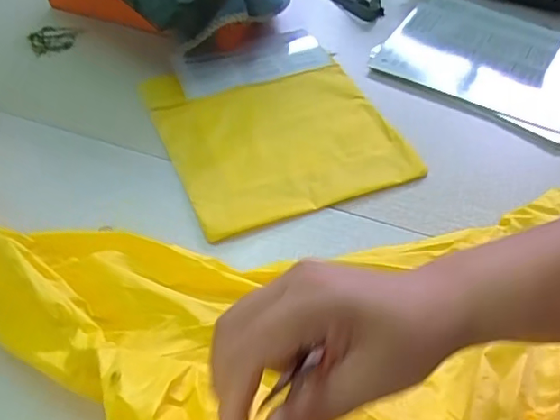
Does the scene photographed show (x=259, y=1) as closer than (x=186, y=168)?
No

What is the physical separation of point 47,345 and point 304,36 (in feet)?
1.954

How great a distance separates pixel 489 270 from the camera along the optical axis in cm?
28.2

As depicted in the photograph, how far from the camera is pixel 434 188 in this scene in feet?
2.073

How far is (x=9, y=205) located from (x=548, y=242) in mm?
576

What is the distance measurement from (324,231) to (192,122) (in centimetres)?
22.5

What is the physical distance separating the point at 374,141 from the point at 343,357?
1.566 feet

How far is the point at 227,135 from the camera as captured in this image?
0.669 meters

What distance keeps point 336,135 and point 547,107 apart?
0.988 meters

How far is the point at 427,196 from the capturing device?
2.040 ft

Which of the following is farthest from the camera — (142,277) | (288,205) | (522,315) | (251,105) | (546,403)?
(251,105)

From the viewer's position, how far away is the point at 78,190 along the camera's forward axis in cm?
62.7

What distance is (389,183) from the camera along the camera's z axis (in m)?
0.635

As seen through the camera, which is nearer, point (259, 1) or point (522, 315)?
point (522, 315)

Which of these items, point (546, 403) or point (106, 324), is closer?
point (546, 403)

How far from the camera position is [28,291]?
420 mm

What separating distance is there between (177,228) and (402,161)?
0.895ft

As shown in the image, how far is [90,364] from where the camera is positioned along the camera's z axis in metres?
0.364

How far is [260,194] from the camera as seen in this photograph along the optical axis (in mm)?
620

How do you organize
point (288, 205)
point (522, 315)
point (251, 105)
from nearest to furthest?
point (522, 315) → point (288, 205) → point (251, 105)

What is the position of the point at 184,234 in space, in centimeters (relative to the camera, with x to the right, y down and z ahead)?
(-9.9, 2.6, 57.2)

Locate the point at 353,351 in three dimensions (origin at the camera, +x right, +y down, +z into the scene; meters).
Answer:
(0.031, 0.061, 0.235)

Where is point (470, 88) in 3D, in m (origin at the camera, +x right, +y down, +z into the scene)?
(0.451, -0.287, 1.299)
